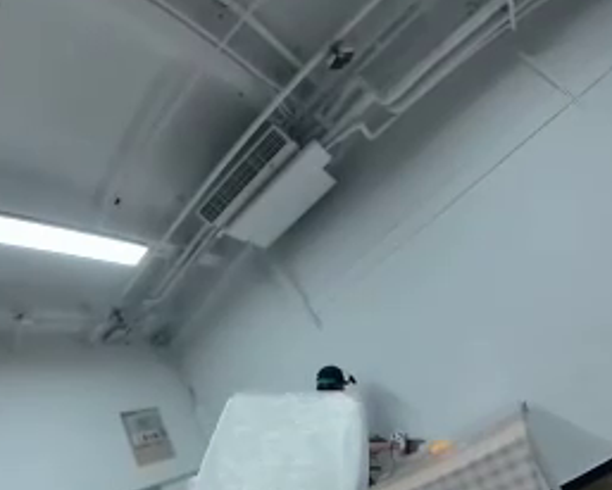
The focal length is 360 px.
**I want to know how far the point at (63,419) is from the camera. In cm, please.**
I'd estimate 221.9 centimeters.

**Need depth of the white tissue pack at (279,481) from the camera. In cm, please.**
Maybe 8.9 centimeters.

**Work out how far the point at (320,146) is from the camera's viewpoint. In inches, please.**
96.5 inches, roughly.

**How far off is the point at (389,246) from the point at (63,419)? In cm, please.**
Looks like 287.6 centimeters.

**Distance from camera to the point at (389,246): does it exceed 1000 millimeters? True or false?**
True.

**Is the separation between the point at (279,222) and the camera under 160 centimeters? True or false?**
False.

